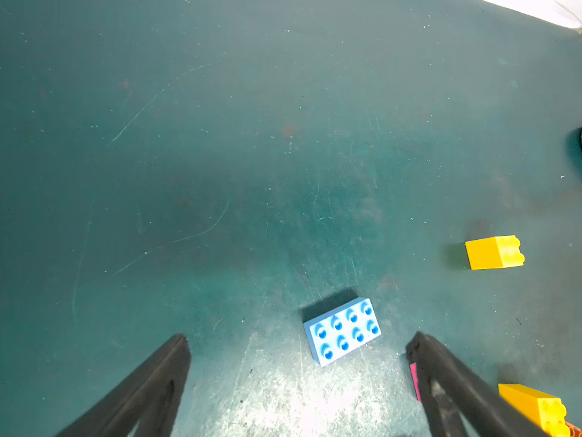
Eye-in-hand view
How long is the long blue plastic brick at (342, 330) in actual size? A rough figure will do. Reply in plain English.
The actual length of the long blue plastic brick at (342, 330) is close to 6 centimetres.
I'd like the distance from the camera to the long blue plastic brick at (342, 330). A rough figure will do. Reply in plain English.
The distance from the camera to the long blue plastic brick at (342, 330) is 21 centimetres.
What is the distance between the camera and the yellow brick at (494, 252)? A rough figure will do. Reply in plain English.
Measured from the camera, the yellow brick at (494, 252) is 26 centimetres away.
